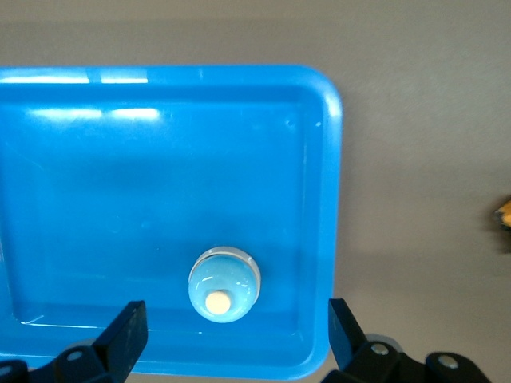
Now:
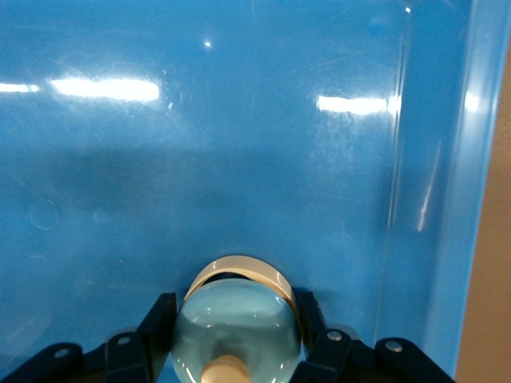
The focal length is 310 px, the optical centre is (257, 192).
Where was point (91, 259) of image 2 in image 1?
[140, 248]
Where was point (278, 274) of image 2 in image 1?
[244, 253]
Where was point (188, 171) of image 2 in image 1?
[193, 199]
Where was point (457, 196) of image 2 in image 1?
[325, 211]
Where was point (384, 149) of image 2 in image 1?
[297, 185]
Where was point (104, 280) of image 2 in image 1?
[148, 260]
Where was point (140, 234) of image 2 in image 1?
[168, 234]
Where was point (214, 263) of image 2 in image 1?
[209, 248]
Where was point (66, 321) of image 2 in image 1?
[126, 284]
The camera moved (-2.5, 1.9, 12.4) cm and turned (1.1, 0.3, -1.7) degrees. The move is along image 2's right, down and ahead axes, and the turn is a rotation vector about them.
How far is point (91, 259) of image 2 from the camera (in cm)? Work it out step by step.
In image 1: (140, 248)
Lens distortion: small
Corrected for the turn = (140, 248) rotated by (-1.1, -0.3, 1.7) degrees = (136, 251)
Parallax in x = 136 − 91 = 45 px
Pixels from centre = 136 − 257 = -121 px
Depth = (focal length × move right − pixels from centre × move ahead) ÷ parallax = (310 × (-2.5) − (-121) × 12.4) ÷ 45 = (-775 − (-1500.4)) ÷ 45 = 725.4 ÷ 45 = 16.1 cm
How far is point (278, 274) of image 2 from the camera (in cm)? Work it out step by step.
In image 1: (244, 253)
Lens distortion: small
Corrected for the turn = (244, 253) rotated by (-1.1, -0.3, 1.7) degrees = (240, 259)
Parallax in x = 240 − 278 = -38 px
Pixels from centre = 240 − 257 = -17 px
Depth = (focal length × move right − pixels from centre × move ahead) ÷ parallax = (310 × (-2.5) − (-17) × 12.4) ÷ (-38) = (-775 − (-210.8)) ÷ (-38) = -564.2 ÷ (-38) = 14.8 cm
